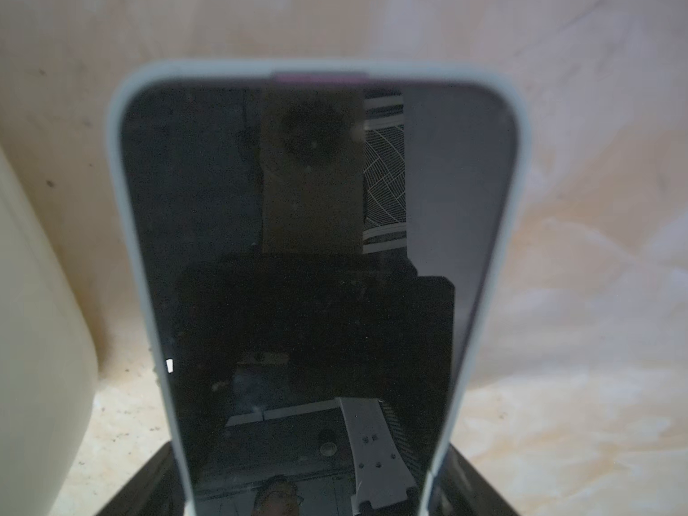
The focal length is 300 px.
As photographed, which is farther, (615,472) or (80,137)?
(615,472)

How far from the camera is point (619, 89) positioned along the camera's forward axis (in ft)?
0.228

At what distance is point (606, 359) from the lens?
4.07 inches

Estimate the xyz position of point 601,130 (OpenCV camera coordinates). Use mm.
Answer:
(54, -25, 73)

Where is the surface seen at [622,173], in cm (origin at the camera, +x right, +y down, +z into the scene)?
(6.2, -1.8, 7.7)

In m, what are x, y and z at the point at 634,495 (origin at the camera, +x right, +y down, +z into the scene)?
(0.117, 0.090, 0.136)

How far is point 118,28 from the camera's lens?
0.061 meters

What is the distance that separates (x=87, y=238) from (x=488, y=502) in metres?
0.122

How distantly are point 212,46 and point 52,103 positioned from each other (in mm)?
43

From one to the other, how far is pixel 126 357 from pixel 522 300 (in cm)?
13.9

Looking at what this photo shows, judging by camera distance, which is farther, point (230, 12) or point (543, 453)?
point (543, 453)

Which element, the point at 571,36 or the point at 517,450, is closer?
the point at 571,36

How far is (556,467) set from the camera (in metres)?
0.130

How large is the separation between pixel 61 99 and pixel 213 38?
0.134 ft

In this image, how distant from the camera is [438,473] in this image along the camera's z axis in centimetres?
8.3

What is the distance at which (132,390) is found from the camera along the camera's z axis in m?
0.116

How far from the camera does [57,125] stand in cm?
6.8

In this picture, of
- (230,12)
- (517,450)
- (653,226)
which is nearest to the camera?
(230,12)

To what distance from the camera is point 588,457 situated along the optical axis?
0.414ft

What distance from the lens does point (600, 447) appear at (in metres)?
0.123

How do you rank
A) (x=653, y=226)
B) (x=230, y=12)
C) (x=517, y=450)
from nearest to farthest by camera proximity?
(x=230, y=12) < (x=653, y=226) < (x=517, y=450)

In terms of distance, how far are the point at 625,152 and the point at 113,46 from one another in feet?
0.377
